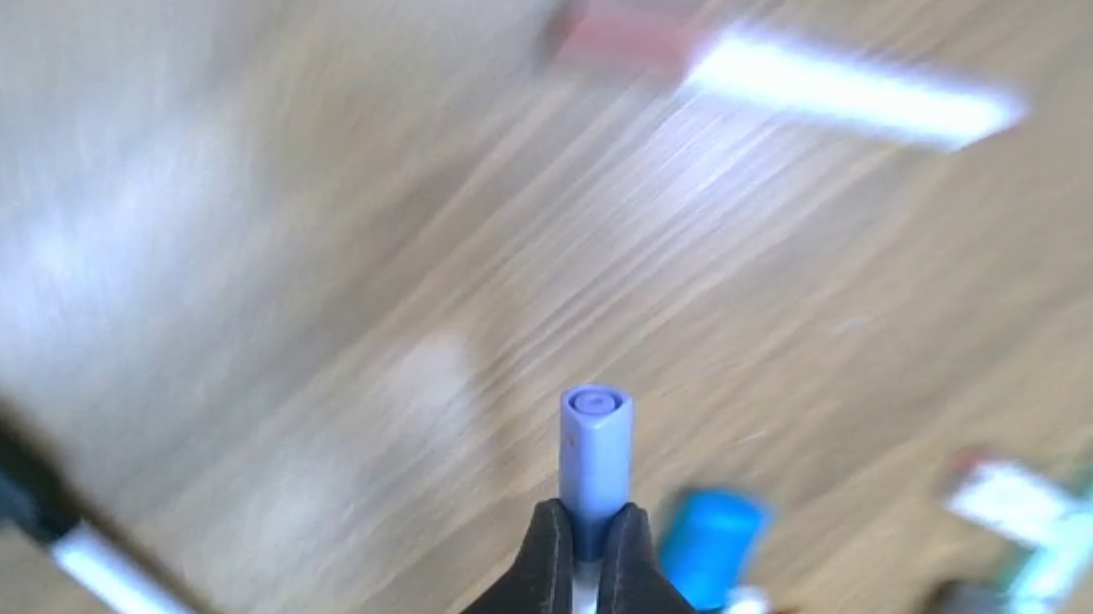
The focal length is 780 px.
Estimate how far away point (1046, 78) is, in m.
0.216
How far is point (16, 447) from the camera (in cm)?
16.6
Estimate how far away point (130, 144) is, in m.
0.151
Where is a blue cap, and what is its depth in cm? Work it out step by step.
Position in the image: (717, 531)
Edge pixels: (673, 526), (743, 565)
Apparent size = sqrt((743 - 673)^2 + (565 - 526)^2) = 80 px
Physical size ≈ 2.4 cm
Distance from the camera = focal length * physical size / apparent size = 780 * 2.4 / 80 = 23.4 cm
